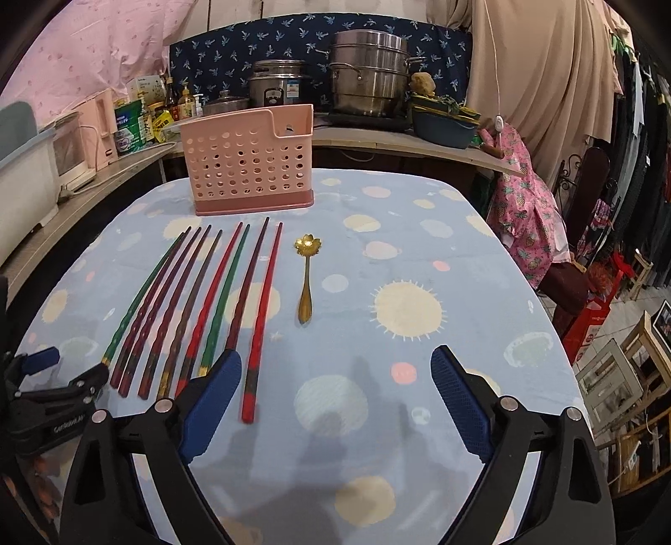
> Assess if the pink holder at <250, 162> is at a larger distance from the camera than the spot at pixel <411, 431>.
Yep
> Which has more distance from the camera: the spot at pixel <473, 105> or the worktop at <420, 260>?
spot at pixel <473, 105>
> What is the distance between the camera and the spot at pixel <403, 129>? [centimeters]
75.7
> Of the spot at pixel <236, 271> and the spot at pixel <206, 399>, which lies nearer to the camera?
spot at pixel <206, 399>
